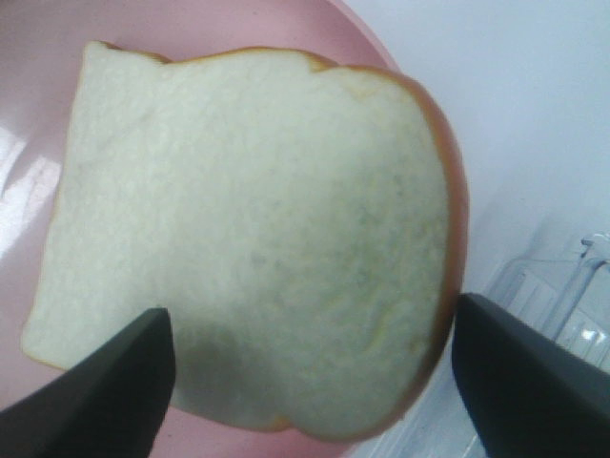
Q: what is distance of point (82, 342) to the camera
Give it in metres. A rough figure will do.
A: I'd say 0.15 m.
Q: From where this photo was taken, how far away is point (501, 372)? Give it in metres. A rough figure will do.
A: It's roughly 0.10 m from the lens.
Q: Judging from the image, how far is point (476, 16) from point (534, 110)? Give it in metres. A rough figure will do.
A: ~0.05 m
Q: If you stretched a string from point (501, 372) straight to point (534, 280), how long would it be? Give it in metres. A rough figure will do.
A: Approximately 0.15 m.
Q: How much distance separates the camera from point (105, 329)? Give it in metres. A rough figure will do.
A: It's about 0.14 m away.
